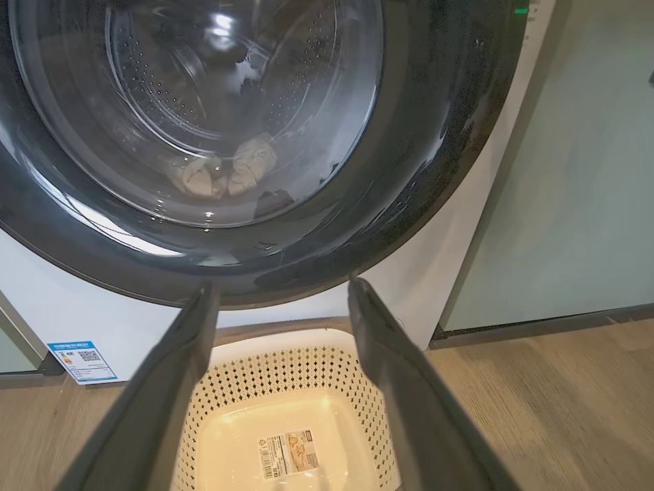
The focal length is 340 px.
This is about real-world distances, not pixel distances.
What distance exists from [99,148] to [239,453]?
0.446 meters

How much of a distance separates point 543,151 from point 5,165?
1.701 feet

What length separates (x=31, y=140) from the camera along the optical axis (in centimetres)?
25.6

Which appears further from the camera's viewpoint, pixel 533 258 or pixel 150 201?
pixel 533 258

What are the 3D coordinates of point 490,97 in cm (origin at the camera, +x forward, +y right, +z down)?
(27.3, 12.7, -11.6)

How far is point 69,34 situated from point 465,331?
66.4cm

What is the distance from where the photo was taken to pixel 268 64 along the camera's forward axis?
285 mm

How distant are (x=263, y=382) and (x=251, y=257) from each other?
261mm

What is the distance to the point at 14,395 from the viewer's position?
531 millimetres

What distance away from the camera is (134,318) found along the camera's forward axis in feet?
1.410

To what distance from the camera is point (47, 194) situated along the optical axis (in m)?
0.278

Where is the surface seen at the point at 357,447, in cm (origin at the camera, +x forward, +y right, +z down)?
(48.8, 4.3, 28.7)

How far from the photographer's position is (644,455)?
1.690ft

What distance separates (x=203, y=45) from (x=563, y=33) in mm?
307

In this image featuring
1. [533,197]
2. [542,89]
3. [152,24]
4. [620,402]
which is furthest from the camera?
[620,402]

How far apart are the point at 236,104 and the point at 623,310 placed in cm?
73.4

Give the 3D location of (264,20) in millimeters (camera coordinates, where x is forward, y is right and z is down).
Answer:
(263, -50, -183)

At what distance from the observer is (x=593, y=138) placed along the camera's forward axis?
0.374 meters

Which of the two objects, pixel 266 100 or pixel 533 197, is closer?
pixel 266 100

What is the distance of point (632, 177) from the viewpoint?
42.4cm

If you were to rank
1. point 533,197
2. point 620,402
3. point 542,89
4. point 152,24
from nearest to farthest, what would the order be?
point 152,24 < point 542,89 < point 533,197 < point 620,402

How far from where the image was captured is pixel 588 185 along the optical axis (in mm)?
417

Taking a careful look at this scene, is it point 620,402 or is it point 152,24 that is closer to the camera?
point 152,24
